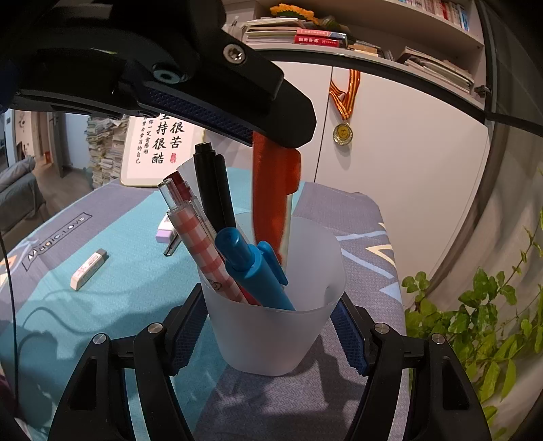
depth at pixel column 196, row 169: 7.9 cm
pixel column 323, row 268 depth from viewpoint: 12.1 cm
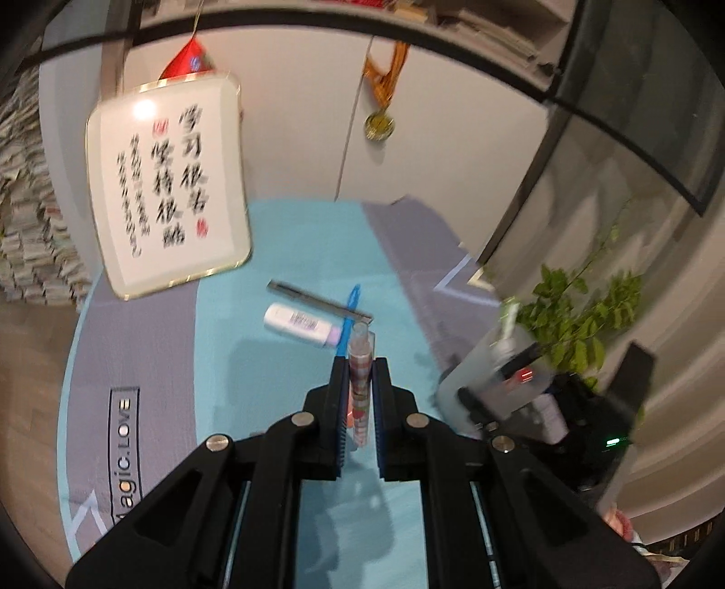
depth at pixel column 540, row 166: 65.7 cm
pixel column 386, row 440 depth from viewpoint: 7.3 cm
